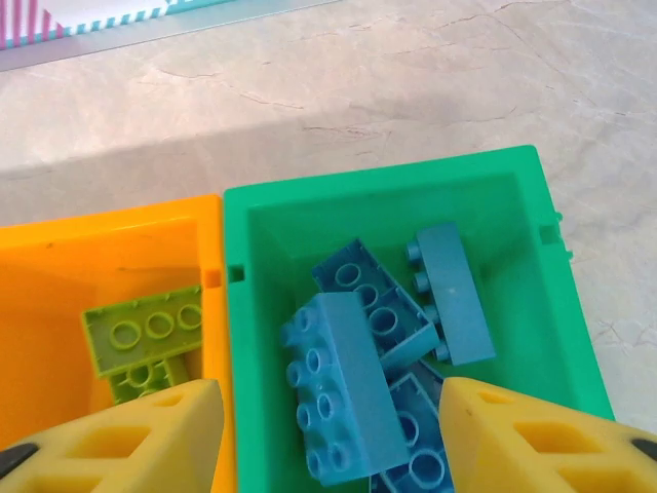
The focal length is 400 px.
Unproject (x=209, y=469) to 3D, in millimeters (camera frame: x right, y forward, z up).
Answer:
(-24, 85, -47)

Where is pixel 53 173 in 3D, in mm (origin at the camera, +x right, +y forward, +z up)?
(-182, 269, 50)

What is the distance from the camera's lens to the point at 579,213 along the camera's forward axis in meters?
0.216

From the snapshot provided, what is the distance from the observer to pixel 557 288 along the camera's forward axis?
0.443 ft

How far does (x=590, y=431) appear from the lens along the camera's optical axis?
6.5 cm

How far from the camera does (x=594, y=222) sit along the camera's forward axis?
0.701 feet

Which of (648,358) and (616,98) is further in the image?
(616,98)

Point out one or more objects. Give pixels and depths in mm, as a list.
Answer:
- green open-topped plastic bin [380, 195]: 156 mm

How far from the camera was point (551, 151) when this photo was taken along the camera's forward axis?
22.6 centimetres

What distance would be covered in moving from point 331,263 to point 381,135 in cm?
9.3

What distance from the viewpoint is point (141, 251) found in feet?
0.604

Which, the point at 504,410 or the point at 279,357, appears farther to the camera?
the point at 279,357

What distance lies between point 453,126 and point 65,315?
0.242m

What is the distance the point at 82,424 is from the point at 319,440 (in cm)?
9.9

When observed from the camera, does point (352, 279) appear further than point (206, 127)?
No

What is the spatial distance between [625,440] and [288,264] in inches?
6.52

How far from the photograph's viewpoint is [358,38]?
0.263 meters

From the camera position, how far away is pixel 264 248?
0.557ft
